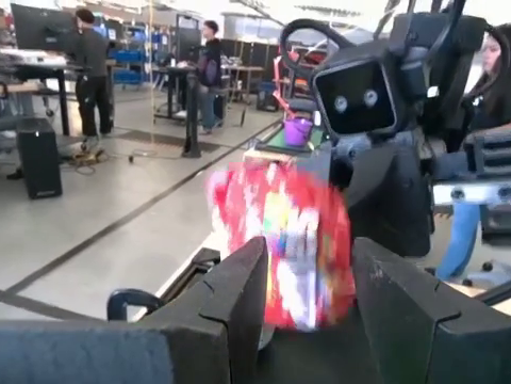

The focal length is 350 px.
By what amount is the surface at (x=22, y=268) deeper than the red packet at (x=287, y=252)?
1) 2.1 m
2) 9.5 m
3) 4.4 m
1
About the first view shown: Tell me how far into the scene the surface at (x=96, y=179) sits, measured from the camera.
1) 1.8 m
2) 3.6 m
2
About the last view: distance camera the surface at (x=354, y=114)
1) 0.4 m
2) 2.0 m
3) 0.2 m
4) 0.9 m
3
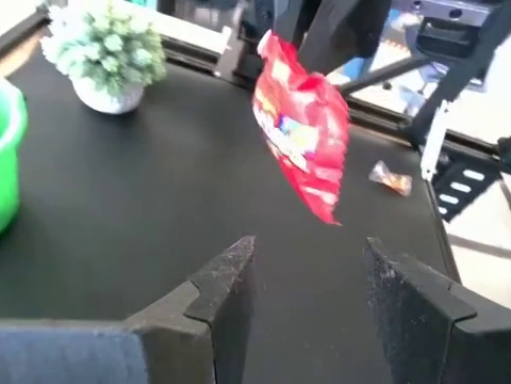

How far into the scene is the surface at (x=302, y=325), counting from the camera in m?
0.4 m
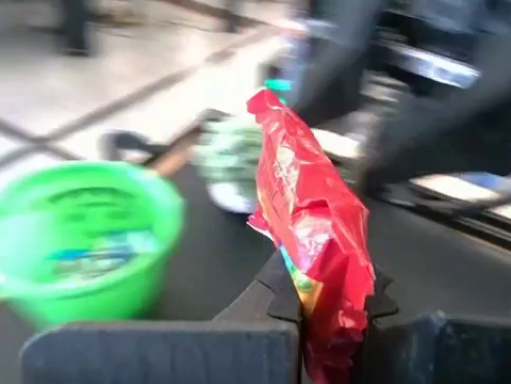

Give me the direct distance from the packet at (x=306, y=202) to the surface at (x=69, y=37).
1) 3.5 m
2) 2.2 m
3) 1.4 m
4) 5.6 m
1
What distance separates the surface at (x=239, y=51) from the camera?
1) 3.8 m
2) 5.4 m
1
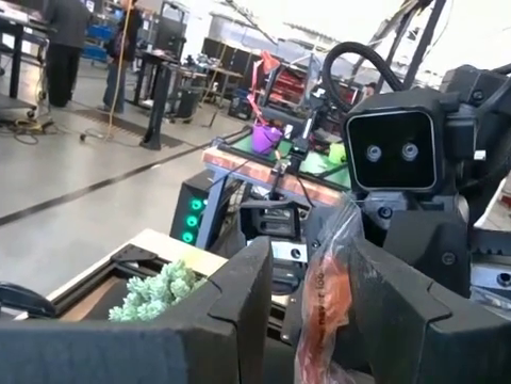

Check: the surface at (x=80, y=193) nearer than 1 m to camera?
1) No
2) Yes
1
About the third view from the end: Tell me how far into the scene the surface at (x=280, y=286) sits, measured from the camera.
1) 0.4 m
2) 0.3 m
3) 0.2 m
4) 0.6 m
1
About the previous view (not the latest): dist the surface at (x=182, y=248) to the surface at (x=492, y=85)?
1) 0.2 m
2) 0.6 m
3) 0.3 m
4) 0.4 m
4
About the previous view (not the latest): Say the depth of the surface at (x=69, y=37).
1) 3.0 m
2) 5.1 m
1
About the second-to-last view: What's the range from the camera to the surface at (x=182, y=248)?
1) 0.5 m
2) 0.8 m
1
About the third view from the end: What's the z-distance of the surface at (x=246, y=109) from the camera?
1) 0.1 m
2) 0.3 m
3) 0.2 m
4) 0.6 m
4
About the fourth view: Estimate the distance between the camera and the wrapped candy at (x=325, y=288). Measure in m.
0.1 m
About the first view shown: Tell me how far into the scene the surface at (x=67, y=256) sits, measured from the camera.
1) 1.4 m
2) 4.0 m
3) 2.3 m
3
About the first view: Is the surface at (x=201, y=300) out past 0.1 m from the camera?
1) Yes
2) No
2
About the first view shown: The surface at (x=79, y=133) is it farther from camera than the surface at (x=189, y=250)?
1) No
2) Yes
2
